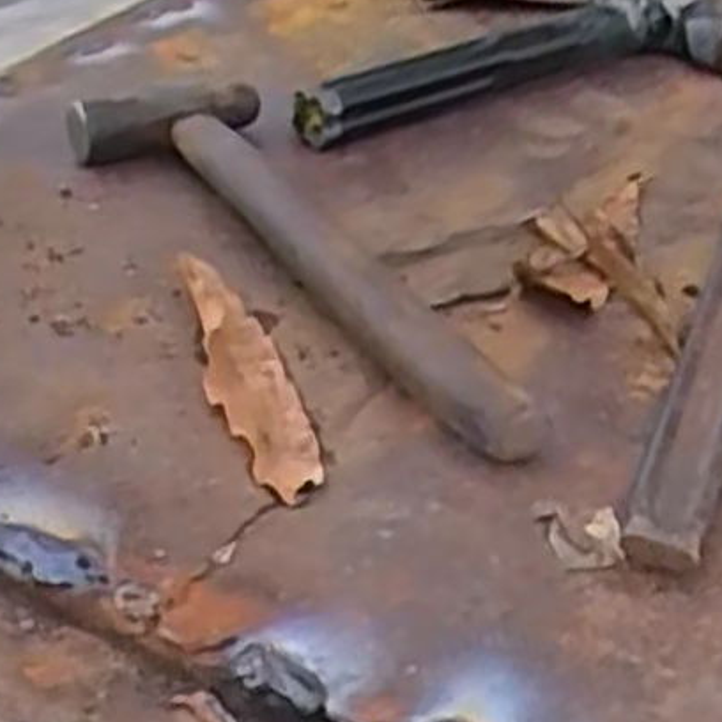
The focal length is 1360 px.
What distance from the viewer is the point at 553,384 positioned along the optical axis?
0.479 metres

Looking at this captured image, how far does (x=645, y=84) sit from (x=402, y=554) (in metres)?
0.438

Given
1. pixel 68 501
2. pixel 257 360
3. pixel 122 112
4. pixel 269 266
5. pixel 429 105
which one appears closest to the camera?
pixel 68 501

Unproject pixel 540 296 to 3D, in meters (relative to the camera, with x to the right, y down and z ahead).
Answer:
(0.069, -0.025, 0.530)

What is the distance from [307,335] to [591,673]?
19.3cm

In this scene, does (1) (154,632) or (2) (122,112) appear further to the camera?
(2) (122,112)

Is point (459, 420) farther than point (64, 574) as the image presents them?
Yes

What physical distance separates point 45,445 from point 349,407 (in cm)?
10.3

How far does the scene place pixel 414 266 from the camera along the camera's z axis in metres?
0.551

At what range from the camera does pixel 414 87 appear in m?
0.677

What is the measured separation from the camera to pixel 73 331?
497 mm

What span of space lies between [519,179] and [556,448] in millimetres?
227

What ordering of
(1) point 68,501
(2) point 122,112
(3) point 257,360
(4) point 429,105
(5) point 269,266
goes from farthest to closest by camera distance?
(4) point 429,105 > (2) point 122,112 > (5) point 269,266 > (3) point 257,360 > (1) point 68,501

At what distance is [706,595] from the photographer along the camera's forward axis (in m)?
0.389

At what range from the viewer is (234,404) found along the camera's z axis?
455mm

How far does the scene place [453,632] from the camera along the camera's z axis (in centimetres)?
36.6

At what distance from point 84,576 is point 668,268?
0.962 feet

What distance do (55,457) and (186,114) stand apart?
0.767 feet

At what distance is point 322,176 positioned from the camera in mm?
620

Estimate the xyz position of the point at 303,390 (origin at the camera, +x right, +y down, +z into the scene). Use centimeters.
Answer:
(-2.0, 1.0, 47.1)

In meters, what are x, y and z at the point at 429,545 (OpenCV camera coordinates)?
(0.020, 0.054, 0.396)

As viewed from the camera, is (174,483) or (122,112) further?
(122,112)

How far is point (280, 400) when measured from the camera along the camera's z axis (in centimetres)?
46.2
